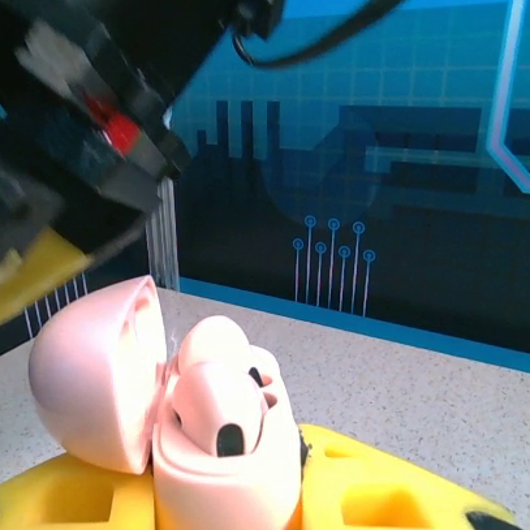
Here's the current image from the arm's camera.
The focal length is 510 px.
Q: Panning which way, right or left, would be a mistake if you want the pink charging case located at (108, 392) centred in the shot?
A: Right.
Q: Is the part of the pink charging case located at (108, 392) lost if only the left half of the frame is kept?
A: No.
